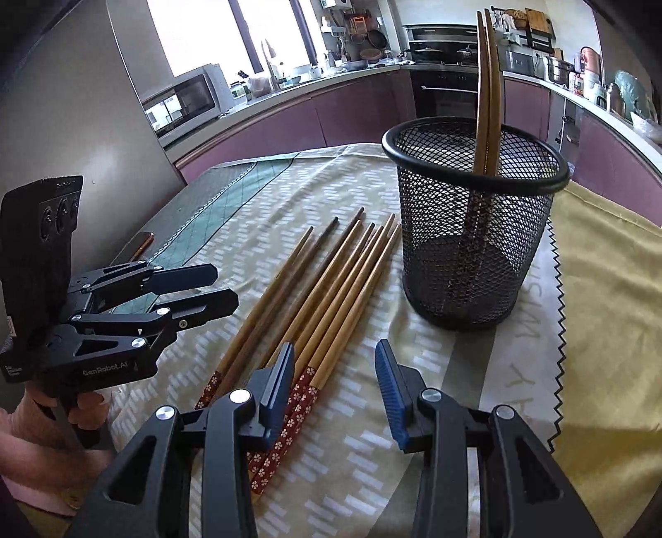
[request] How much more depth does pixel column 320, row 230 have than pixel column 303, row 320 in m? Reply in plain English.
[reply] by 0.064 meters
[request] How much more depth does pixel column 403, row 97 have than pixel column 533, row 367 in m? Reply in plain English.
[reply] by 1.630 meters
[request] How much more depth does pixel column 290, row 173 have than pixel column 253, row 395 in m? Reply in plain English.
[reply] by 0.256 meters
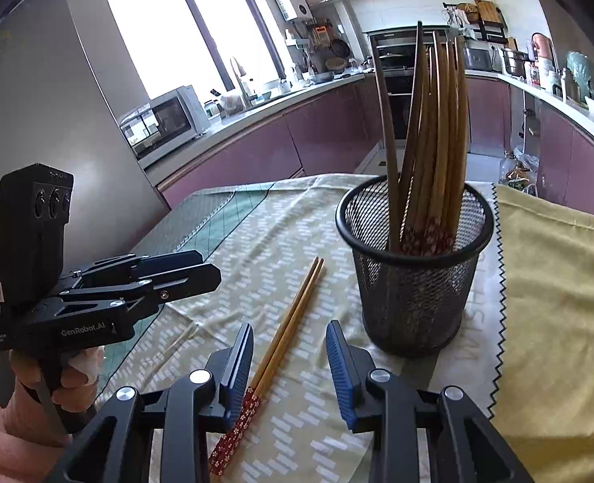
[request] How much more depth does pixel column 481, row 261 have than pixel column 408, row 398 in m? Reply in plain English.
[reply] by 0.126 meters
[request] How much more depth does pixel column 474, row 138 have than pixel column 461, row 174 in m? Reply in plain English.
[reply] by 1.594 meters
[request] How much more depth does pixel column 305, row 254 have than pixel column 390, row 165 in m? Reply in plain English.
[reply] by 0.121 meters
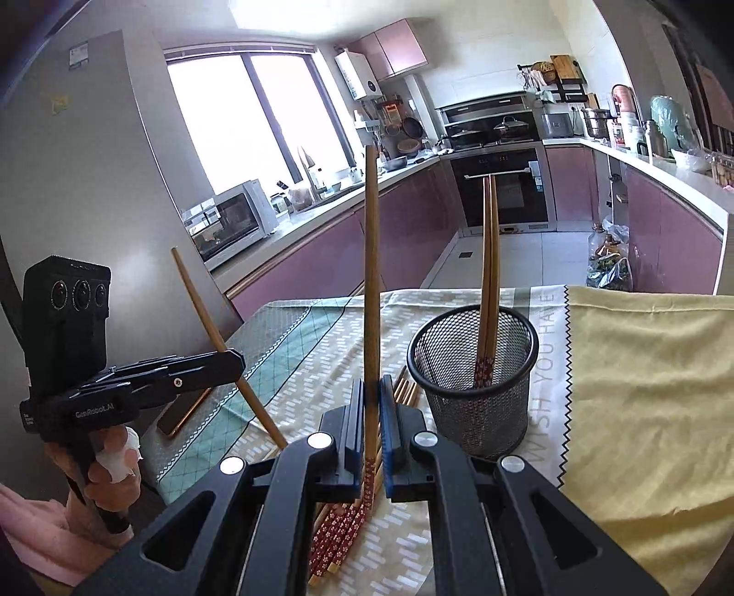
[request] How much more depth does pixel column 200, row 140 have than pixel column 505, row 432 in m? Reply in plain English.
[reply] by 0.983 meters
[request] How much more depth does pixel column 303, row 239 have than pixel column 163, row 362 in m? Reply in plain English.
[reply] by 0.838 meters
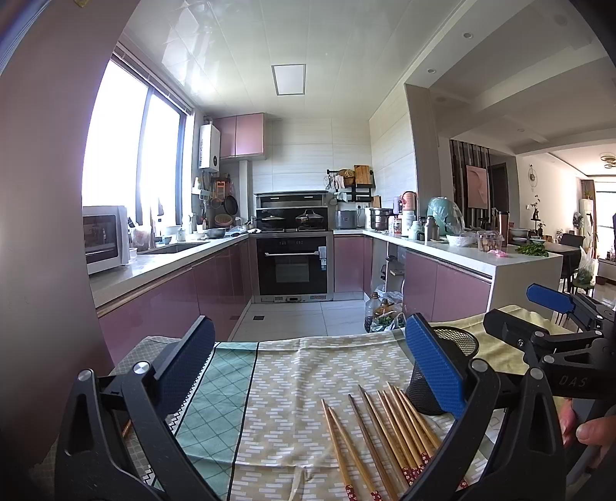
[request] How much more depth does pixel column 301, row 135 have than pixel column 389, row 278 in m? Reply in plain English.
[reply] by 0.990 meters
[request] How much more depth does pixel column 369, row 411 have than pixel column 312, row 451 in m? Reply in plain English.
[reply] by 0.059 meters
